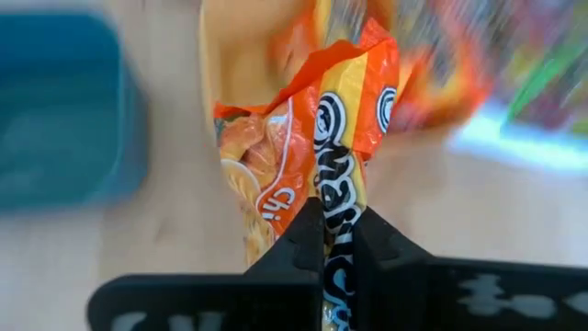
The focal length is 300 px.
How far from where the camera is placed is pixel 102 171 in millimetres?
263

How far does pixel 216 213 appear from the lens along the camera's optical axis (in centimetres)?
26.9

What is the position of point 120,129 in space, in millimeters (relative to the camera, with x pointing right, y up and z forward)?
(-114, 24, 198)

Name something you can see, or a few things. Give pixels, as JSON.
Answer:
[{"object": "orange packet", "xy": [277, 157]}]

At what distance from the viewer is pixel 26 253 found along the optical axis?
0.246 m

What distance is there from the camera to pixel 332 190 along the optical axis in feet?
0.295

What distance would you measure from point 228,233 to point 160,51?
0.192 metres

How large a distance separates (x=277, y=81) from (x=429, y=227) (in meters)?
0.202

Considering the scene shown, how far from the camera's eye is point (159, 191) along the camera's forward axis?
0.268 m

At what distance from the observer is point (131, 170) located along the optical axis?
0.228 metres

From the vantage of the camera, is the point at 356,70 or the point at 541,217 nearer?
the point at 356,70

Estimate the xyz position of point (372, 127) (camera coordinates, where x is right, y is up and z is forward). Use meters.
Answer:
(0.025, 0.012, 0.096)

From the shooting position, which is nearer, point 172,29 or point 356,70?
point 356,70

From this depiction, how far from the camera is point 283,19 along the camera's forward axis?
28.2cm

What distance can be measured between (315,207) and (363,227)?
0.76 inches

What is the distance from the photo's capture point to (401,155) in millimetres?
299

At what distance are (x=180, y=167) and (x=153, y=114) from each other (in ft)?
0.191

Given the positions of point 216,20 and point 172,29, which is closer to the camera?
point 216,20
